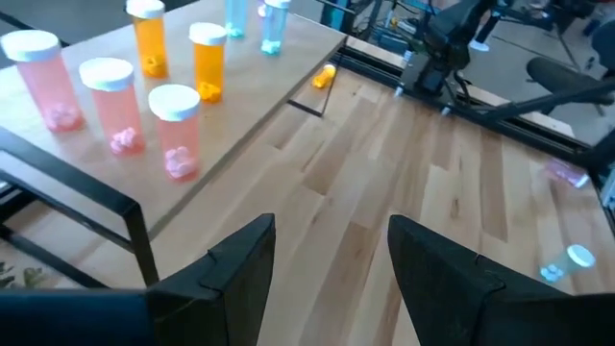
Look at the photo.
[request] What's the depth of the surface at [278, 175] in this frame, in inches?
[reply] The camera is 17.3in from the surface at [278, 175].
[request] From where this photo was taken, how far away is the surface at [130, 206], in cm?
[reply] 15.8cm, roughly.
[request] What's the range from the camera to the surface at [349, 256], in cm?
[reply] About 37.6cm from the camera.
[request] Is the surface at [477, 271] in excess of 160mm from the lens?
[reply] no
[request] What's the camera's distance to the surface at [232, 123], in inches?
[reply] About 10.6in.
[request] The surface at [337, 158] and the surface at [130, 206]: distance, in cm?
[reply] They're about 36.1cm apart.
